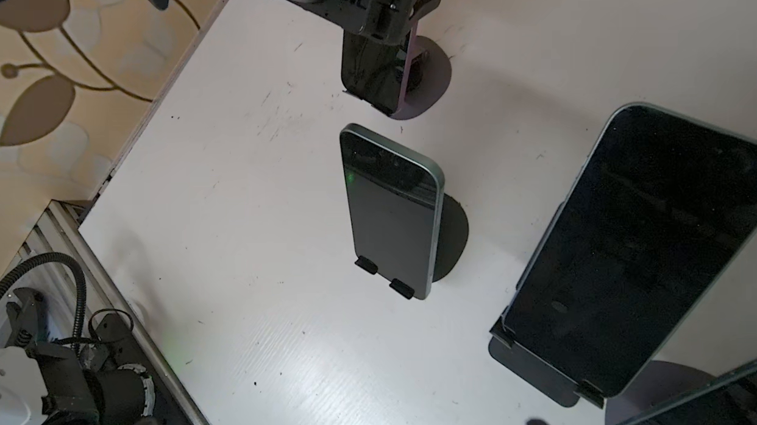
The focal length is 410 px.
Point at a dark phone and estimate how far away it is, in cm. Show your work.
Pixel: (674, 193)
Edge pixels: (555, 367), (714, 129)
Apparent size = √((714 − 555)² + (367 − 129)²) = 286 px
Real size ≈ 14.4 cm
Depth = focal length × real size / apparent size = 410 × 14.4 / 286 = 20.6 cm
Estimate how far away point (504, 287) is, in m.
0.34
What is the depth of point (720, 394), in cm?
18.5
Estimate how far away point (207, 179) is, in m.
0.50
